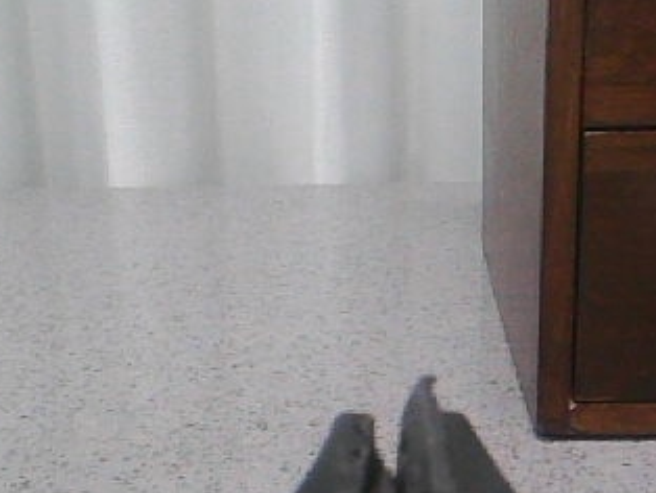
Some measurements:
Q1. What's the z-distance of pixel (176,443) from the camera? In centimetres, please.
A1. About 38.4 centimetres from the camera.

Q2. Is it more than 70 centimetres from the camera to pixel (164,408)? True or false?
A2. false

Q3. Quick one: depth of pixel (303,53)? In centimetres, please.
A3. The camera is 76.7 centimetres from pixel (303,53).

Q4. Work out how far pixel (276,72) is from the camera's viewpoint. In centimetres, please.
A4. Pixel (276,72) sits about 77.3 centimetres away.

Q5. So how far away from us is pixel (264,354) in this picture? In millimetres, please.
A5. Somewhere near 467 millimetres.

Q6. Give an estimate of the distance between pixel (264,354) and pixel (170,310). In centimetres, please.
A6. 8.4 centimetres

